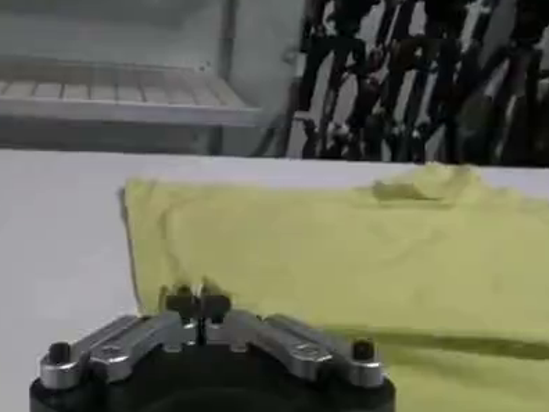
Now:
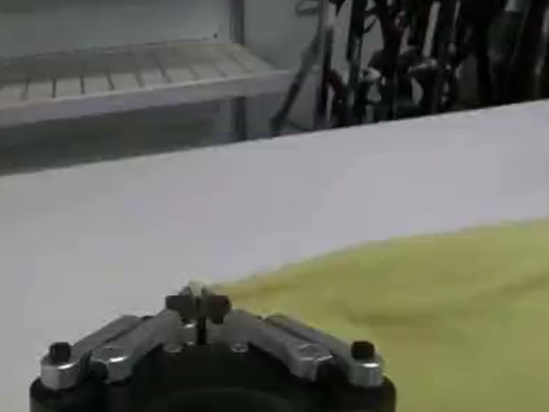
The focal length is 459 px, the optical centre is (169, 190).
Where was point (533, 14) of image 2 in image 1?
[500, 99]
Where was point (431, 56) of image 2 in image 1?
[403, 121]
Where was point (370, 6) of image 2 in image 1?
[349, 63]
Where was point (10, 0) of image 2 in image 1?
[12, 2]
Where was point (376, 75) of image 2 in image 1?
[345, 130]
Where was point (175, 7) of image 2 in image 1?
[169, 36]
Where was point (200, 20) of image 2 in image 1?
[191, 52]
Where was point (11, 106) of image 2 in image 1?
out of view
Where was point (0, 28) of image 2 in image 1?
out of view
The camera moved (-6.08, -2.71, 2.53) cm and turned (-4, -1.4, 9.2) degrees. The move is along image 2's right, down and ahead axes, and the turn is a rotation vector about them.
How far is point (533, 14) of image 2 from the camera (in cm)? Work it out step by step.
In image 1: (500, 99)
Lens distortion: small
Without the rotation = (500, 99) rotated by (4, 1.4, -9.2) degrees = (502, 8)
Disparity in x = 502 − 533 = -31 px
Pixels from centre = 502 − 169 = 333 px
Depth = (focal length × move right − pixels from centre × move ahead) ÷ disparity = (459 × (-6.08) − 333 × 2.53) ÷ (-31) = (-2790.72 − 842.49) ÷ (-31) = -3633.21 ÷ (-31) = 117.2 cm
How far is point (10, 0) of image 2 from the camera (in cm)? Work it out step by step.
In image 1: (12, 2)
Lens distortion: small
Without the rotation = (12, 2) rotated by (4, 1.4, -9.2) degrees = (-11, -7)
Disparity in x = -11 − 10 = -21 px
Pixels from centre = -11 − 169 = -180 px
Depth = (focal length × move right − pixels from centre × move ahead) ÷ disparity = (459 × (-6.08) − (-180) × 2.53) ÷ (-21) = (-2790.72 − (-455.4)) ÷ (-21) = -2335.32 ÷ (-21) = 111.2 cm
